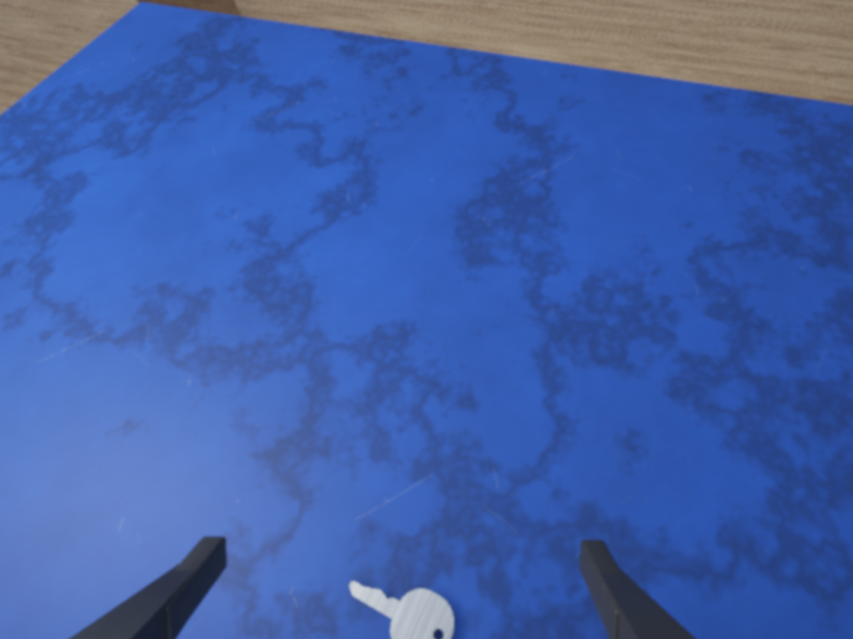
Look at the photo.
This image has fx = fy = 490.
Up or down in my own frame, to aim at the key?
Down

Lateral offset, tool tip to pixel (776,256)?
Right 17.9 centimetres

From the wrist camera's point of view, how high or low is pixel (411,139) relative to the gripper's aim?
Up 15.8 centimetres

